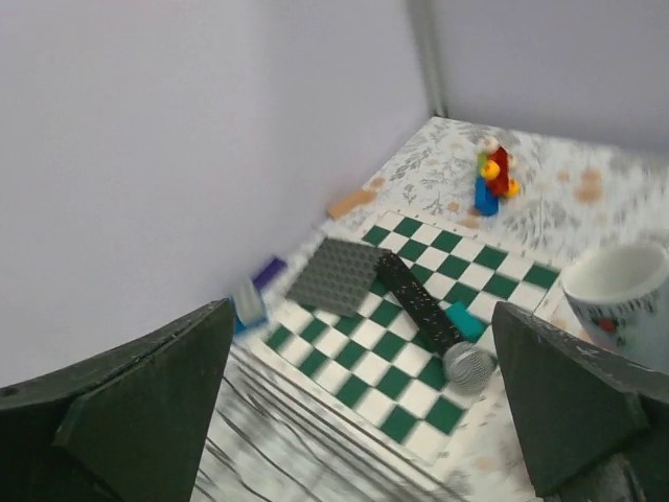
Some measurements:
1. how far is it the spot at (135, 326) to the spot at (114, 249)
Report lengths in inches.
4.7 in
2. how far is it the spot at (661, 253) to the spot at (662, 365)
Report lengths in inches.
3.0 in
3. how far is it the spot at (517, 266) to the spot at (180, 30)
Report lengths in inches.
20.1 in
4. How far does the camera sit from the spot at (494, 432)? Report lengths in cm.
45.9 cm
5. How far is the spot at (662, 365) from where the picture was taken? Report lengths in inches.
11.1 in
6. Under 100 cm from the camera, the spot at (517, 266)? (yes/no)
yes
